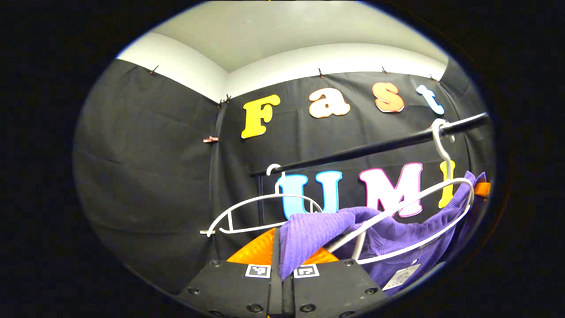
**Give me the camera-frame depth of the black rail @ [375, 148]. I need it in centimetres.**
The distance between the lens and the black rail @ [375, 148] is 17.8 centimetres.

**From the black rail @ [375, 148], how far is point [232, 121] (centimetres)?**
The real-world distance between the black rail @ [375, 148] and point [232, 121] is approximately 98.3 centimetres.

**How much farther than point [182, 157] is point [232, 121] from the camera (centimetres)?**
Measured from the camera, point [232, 121] sits behind point [182, 157] by 23.3 centimetres.

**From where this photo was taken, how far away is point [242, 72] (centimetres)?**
In camera coordinates, point [242, 72] has a depth of 141.9 centimetres.

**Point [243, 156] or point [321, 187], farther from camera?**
Of point [243, 156] and point [321, 187], the more distant from the viewpoint is point [243, 156].

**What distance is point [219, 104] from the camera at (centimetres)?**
Point [219, 104] appears at a camera distance of 108.9 centimetres.

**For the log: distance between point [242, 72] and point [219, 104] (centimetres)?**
Between point [242, 72] and point [219, 104], the distance is 78.1 centimetres.

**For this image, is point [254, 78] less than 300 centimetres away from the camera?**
yes

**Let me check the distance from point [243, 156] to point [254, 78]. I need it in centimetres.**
Point [254, 78] lies at a distance from point [243, 156] of about 108.8 centimetres.

